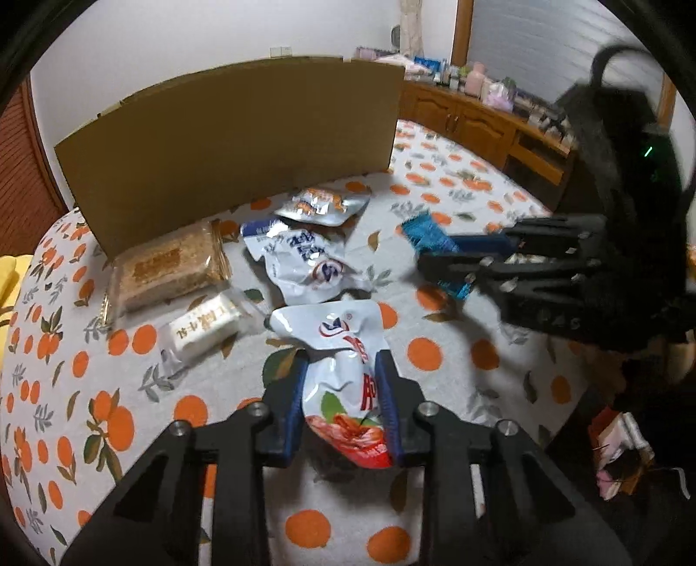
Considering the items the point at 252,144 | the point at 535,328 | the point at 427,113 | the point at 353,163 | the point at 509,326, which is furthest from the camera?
the point at 427,113

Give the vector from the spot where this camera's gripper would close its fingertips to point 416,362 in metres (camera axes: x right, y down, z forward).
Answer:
(0.039, 0.006, 0.009)

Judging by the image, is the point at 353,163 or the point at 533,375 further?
the point at 353,163

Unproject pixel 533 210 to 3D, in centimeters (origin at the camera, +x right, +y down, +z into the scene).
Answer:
(23.7, -9.8, 26.4)

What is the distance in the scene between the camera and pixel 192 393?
118 millimetres

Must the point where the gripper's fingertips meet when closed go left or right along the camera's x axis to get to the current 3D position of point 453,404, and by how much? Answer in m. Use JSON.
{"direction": "right", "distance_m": 0.058}

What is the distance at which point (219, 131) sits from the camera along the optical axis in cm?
15.9

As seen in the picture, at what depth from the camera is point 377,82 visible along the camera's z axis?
0.610 ft

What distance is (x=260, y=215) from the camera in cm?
21.4

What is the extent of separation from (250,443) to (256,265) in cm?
13.5

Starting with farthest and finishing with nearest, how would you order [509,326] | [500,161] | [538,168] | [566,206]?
[500,161], [538,168], [566,206], [509,326]

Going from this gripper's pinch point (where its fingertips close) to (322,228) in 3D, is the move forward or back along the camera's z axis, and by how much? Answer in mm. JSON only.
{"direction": "forward", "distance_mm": 58}

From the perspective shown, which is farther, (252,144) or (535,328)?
(252,144)

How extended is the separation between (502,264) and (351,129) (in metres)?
0.18

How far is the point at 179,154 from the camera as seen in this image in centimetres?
15.4

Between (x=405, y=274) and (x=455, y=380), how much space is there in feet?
0.26

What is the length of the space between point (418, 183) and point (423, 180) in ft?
0.04

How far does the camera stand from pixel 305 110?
182 mm

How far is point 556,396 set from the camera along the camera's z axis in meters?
0.12

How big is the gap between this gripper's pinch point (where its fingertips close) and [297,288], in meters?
0.05

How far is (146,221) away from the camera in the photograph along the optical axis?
176mm

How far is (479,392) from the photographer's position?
0.421 feet

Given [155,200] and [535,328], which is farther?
[155,200]

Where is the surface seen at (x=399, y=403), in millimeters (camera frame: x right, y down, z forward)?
(18, 39, 83)

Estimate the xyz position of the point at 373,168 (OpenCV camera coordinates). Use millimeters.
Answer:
(31, -131, 268)

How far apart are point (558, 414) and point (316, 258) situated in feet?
0.61

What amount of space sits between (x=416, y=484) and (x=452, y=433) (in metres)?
0.06
